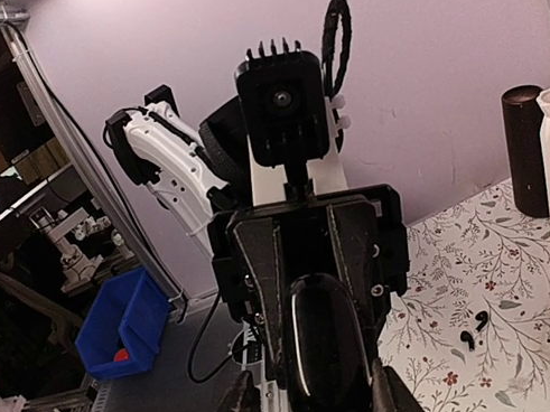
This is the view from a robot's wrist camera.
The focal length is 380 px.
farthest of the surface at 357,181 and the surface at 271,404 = the surface at 357,181
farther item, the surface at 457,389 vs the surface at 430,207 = the surface at 430,207
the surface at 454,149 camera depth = 28.4 inches
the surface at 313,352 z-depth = 3.7 inches
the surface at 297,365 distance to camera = 3.7 inches
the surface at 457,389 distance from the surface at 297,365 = 16.1 inches
